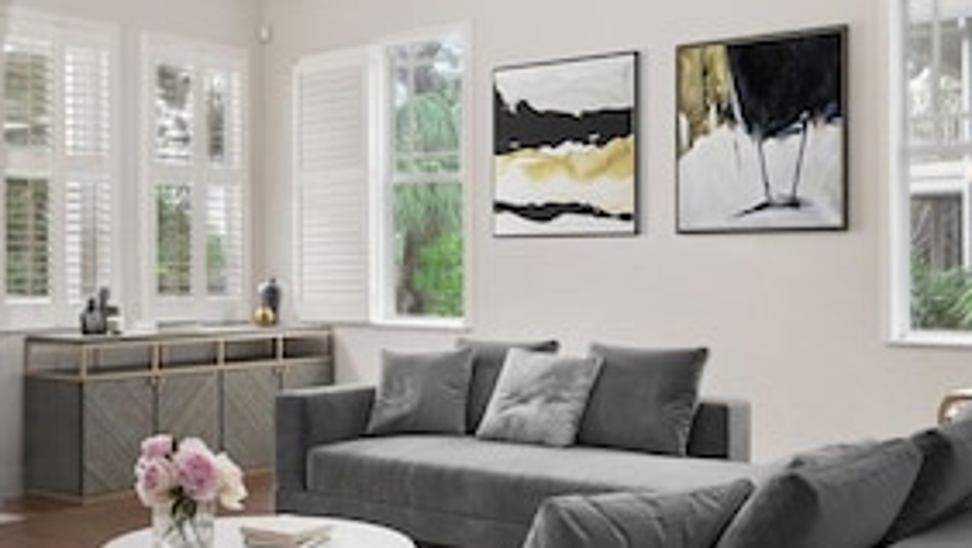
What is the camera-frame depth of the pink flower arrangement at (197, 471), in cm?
378.7
